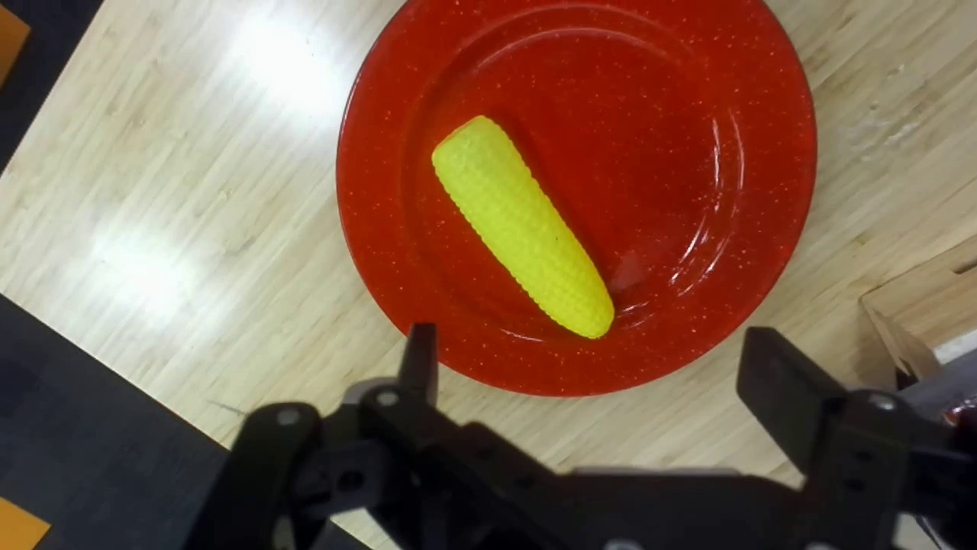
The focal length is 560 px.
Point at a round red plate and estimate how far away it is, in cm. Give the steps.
Position in the image: (649, 153)
Edges: (338, 198), (810, 198)
Size in pixels = 810 − 338 = 472 px
Actual size ≈ 25.7 cm
Depth = focal length × actual size / size in pixels = 560 × 25.7 / 472 = 30.5 cm
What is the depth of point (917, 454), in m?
0.111
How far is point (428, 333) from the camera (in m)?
0.151
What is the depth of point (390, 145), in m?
0.303
